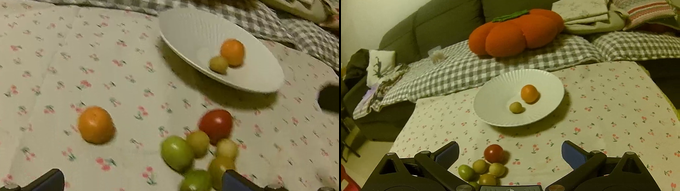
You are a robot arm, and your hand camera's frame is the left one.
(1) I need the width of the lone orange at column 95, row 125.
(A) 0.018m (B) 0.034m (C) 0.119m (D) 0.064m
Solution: B
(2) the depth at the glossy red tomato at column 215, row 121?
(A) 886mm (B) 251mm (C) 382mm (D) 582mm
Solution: B
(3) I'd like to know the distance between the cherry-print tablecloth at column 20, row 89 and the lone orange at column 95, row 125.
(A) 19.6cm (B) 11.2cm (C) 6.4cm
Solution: B
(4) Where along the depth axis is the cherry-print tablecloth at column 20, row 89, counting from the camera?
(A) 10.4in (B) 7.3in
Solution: A
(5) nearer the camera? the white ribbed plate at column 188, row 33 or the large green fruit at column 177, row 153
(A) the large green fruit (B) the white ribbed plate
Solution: A
